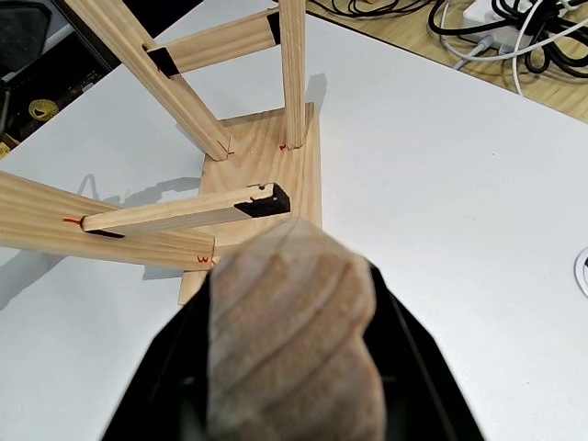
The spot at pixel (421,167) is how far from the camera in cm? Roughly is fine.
29 cm
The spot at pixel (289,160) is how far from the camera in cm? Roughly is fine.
31 cm
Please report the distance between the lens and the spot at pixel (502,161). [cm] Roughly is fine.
27 cm
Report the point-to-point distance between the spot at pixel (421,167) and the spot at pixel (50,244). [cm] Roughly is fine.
31 cm
